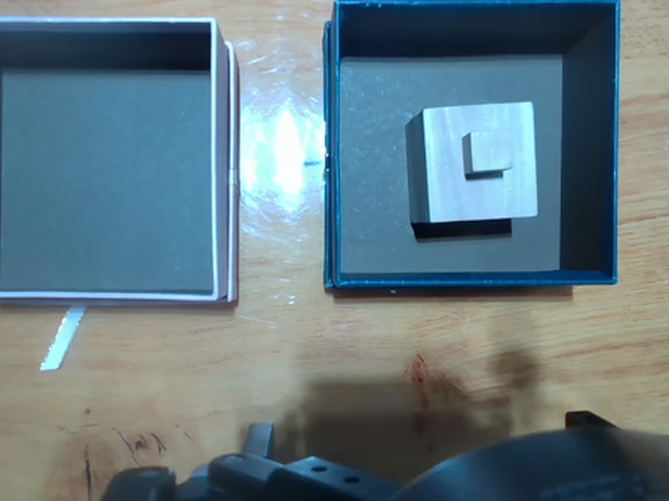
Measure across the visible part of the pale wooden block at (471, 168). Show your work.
True size ≈ 6.1 cm
Edges: (468, 105), (475, 220)
Apparent size = √((475 − 468)² + (220 − 105)²) = 115 px
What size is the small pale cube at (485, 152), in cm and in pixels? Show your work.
True size ≈ 2.3 cm
Edges: (463, 155), (510, 150)
Apparent size = √((510 − 463)² + (155 − 150)²) = 47 px
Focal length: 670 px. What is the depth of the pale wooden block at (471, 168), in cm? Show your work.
Depth = focal length × true size ÷ apparent size = 670 × 6.1 ÷ 115 = 35.5 cm
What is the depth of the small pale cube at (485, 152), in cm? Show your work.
Depth = focal length × true size ÷ apparent size = 670 × 2.3 ÷ 47 = 32.8 cm
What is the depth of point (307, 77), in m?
0.424
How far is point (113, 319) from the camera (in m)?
0.428
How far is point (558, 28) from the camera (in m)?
0.379
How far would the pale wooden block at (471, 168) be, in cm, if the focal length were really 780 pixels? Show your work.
Depth = focal length × true size ÷ apparent size = 780 × 6.1 ÷ 115 = 41.4 cm
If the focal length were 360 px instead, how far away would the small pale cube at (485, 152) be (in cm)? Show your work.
Depth = focal length × true size ÷ apparent size = 360 × 2.3 ÷ 47 = 17.6 cm
